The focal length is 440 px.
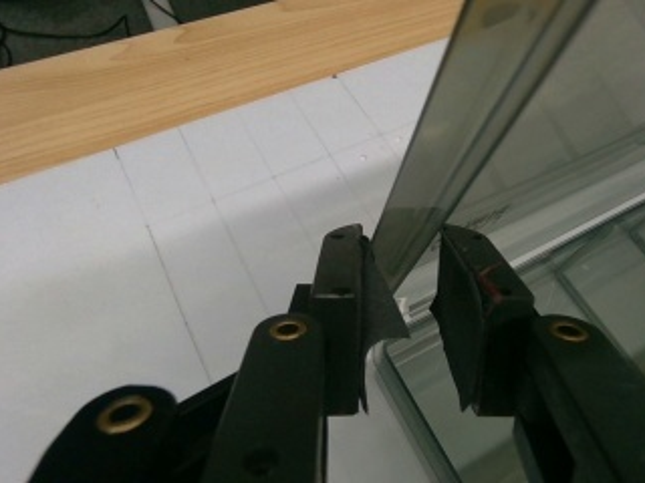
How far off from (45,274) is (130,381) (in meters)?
0.060

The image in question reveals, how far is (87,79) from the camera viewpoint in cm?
26.5

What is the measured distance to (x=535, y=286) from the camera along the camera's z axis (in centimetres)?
18.3

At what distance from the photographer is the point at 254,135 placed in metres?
0.223

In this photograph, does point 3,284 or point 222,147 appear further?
point 222,147

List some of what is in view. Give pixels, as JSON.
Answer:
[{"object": "raised lid", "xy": [537, 111]}]

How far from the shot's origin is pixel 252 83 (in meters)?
0.266

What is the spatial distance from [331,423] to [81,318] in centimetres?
10.6

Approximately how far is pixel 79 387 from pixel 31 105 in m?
0.173

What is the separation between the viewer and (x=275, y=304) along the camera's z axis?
181 mm

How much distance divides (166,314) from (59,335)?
0.130ft

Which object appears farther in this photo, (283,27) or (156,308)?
(283,27)

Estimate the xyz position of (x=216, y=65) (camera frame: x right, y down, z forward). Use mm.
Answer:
(-64, -108, 271)

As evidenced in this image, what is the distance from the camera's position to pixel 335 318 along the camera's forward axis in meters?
0.075

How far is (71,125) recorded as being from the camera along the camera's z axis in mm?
248

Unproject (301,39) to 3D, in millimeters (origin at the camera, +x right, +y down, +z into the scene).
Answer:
(-13, -131, 284)

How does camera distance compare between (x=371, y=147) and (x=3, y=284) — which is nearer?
(x=3, y=284)

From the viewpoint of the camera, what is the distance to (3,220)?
0.199 meters
